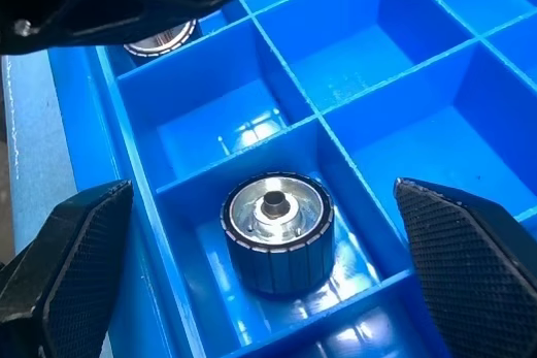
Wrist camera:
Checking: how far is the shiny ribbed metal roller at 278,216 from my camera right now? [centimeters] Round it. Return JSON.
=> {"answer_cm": 11}
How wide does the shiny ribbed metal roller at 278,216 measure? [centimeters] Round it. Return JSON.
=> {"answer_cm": 3}
